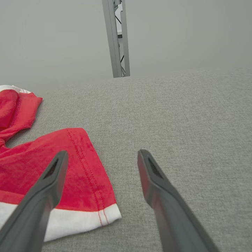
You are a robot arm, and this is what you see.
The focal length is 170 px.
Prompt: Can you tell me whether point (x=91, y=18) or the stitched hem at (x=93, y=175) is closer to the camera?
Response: The stitched hem at (x=93, y=175)

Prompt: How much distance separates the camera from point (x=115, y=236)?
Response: 13.3 centimeters

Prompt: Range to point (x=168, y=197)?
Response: 7.7 centimeters

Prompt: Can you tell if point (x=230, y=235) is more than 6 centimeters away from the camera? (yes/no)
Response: Yes

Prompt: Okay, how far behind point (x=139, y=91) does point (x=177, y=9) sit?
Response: 23.6 centimeters

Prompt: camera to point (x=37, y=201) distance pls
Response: 6.6 centimeters

